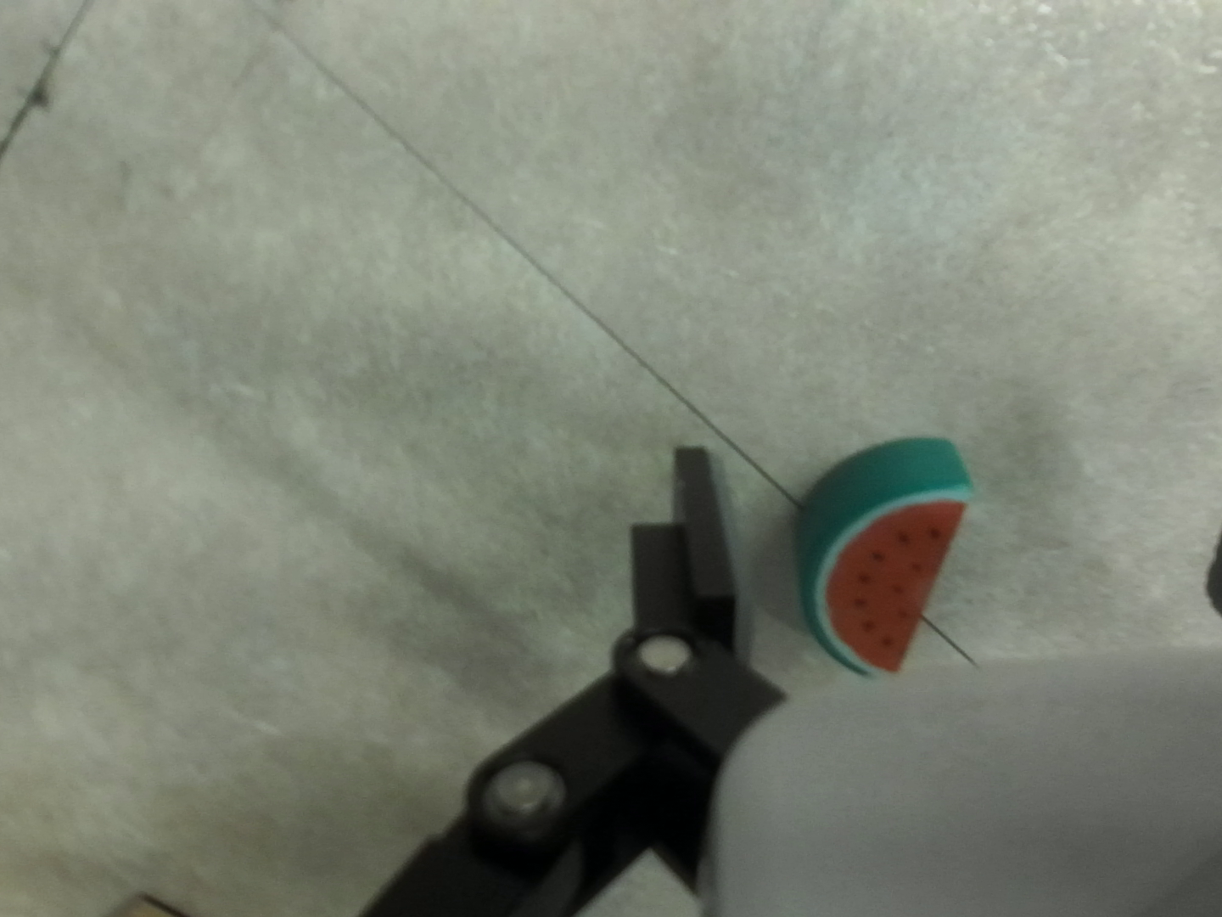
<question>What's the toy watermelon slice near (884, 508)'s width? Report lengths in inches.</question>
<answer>Somewhere near 1.2 in.</answer>
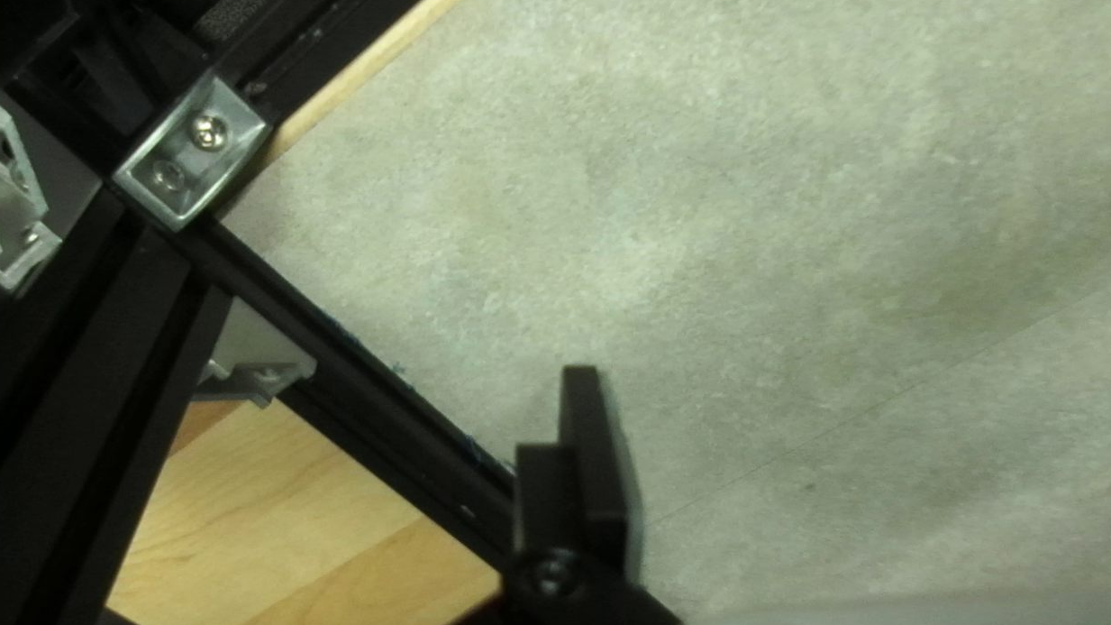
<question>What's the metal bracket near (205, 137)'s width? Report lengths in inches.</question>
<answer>Somewhere near 0.8 in.</answer>
